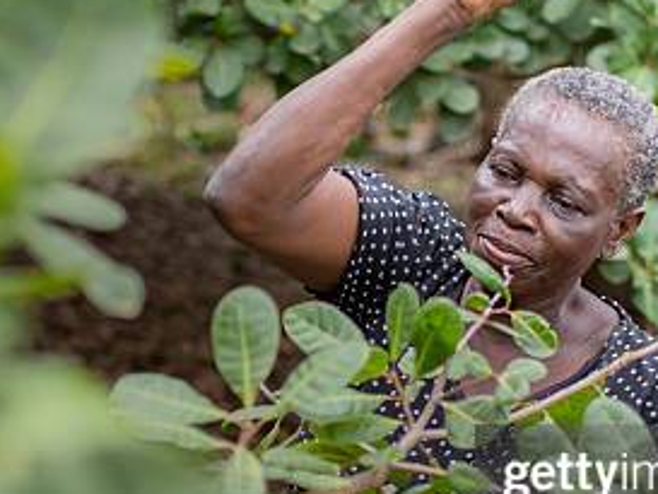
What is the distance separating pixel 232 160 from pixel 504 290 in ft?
1.53

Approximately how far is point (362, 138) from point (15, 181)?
136 inches

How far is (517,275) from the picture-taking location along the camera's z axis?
1.82 m

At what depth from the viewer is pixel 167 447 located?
109 cm

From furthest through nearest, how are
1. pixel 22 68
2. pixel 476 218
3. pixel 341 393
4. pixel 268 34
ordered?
pixel 268 34, pixel 476 218, pixel 341 393, pixel 22 68

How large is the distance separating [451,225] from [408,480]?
18.3 inches

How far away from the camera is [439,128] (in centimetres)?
322

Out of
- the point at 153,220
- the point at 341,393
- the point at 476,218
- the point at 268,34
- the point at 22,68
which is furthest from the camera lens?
the point at 153,220

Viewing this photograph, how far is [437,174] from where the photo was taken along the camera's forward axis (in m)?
6.09

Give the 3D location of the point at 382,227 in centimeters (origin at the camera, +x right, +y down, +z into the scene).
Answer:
(6, -2, 190)

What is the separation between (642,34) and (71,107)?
237cm

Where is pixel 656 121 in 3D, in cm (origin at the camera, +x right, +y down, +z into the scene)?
(39, -15, 194)

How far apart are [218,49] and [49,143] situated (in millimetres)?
2462

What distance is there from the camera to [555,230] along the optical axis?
5.99 ft

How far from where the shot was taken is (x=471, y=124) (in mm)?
3113

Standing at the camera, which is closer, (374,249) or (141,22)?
(141,22)

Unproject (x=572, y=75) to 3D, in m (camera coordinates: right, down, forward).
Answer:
(0.29, -0.20, 1.90)

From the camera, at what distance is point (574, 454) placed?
1.17 metres

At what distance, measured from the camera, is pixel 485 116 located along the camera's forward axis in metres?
3.41

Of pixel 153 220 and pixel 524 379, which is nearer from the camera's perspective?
pixel 524 379

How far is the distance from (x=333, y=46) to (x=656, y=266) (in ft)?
2.27

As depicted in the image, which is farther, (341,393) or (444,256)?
(444,256)

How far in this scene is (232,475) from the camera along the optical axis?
1017 millimetres
